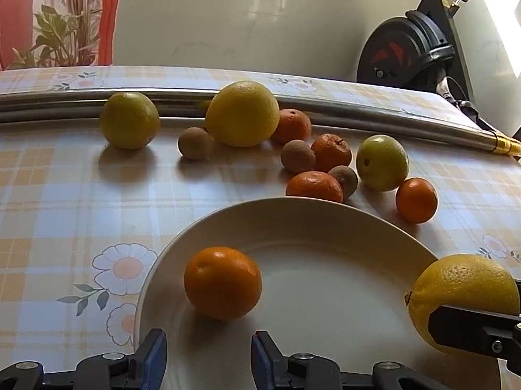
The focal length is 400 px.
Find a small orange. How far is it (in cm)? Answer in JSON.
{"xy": [220, 278], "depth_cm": 17.6}
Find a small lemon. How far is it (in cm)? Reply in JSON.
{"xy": [463, 280], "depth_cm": 16.1}
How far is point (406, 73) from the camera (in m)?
1.076
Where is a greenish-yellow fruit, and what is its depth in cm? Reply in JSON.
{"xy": [130, 119], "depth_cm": 28.4}
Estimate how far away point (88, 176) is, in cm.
27.9
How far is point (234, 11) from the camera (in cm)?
125.4
